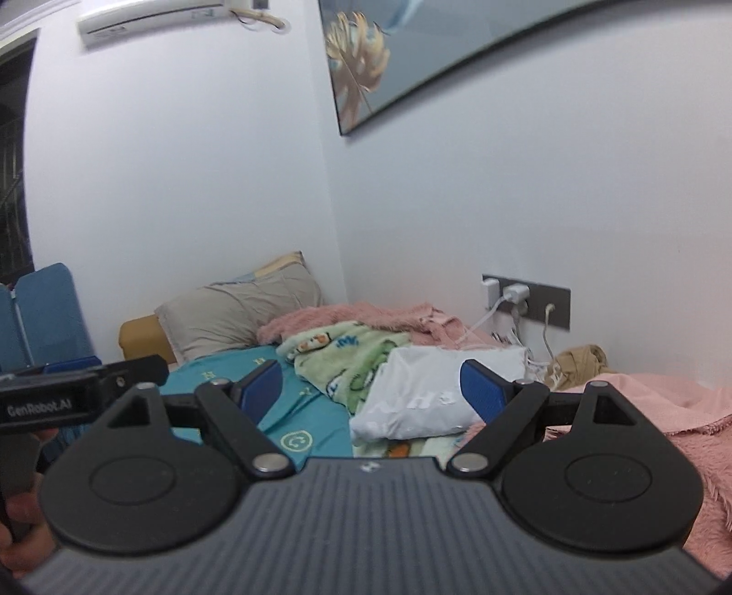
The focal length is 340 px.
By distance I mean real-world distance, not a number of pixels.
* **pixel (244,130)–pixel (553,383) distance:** 1.57m
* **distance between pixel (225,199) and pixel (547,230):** 1.33m
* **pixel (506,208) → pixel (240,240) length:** 1.19m
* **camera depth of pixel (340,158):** 1.40m
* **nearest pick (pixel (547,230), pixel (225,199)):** Pixel (547,230)
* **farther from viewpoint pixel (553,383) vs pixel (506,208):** Pixel (506,208)
